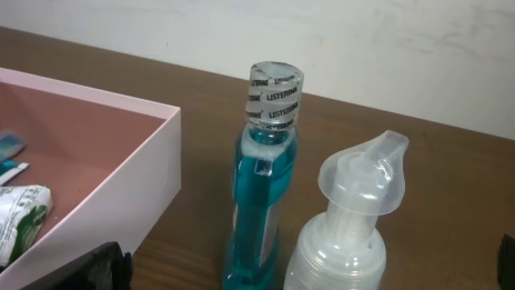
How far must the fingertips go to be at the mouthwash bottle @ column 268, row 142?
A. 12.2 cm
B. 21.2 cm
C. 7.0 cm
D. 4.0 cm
A.
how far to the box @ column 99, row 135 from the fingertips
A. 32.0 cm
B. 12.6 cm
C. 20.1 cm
A.
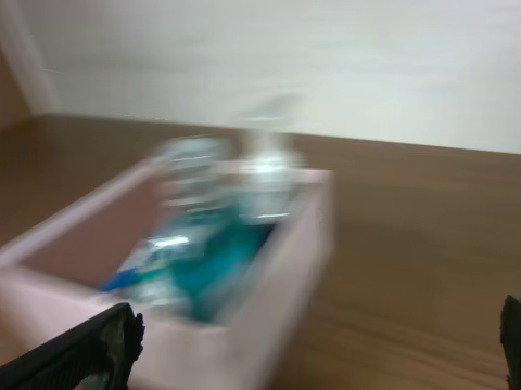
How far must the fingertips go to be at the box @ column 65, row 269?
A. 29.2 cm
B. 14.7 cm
A.
